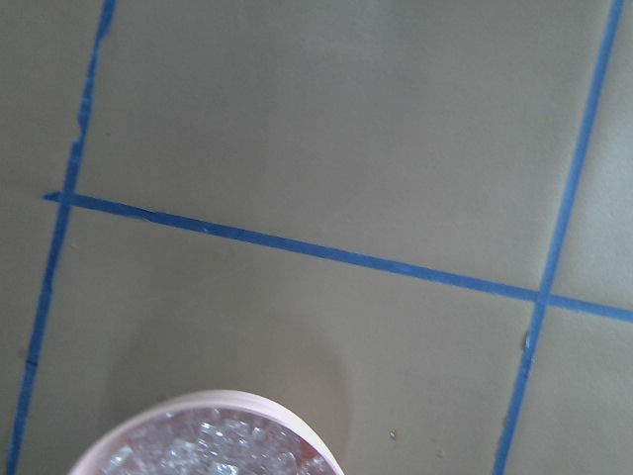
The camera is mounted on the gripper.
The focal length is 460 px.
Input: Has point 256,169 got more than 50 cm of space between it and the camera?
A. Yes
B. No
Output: B
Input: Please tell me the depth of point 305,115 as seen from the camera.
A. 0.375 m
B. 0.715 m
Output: A
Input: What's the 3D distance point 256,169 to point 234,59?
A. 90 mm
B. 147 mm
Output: A
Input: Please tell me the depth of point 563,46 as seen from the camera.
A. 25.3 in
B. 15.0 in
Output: B
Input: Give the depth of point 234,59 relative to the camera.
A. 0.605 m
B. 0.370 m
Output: B
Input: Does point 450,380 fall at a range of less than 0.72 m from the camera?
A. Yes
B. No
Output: A
